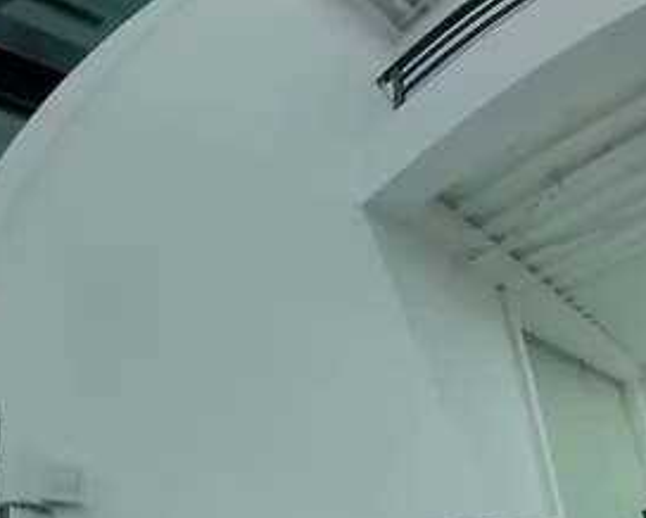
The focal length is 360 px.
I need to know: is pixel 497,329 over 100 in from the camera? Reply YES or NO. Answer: NO
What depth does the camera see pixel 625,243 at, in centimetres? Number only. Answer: 192.1
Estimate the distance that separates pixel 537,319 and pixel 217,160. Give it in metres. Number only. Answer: 2.301
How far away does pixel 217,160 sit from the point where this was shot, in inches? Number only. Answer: 50.6
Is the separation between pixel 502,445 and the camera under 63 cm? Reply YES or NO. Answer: NO
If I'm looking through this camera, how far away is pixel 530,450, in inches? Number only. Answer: 56.8
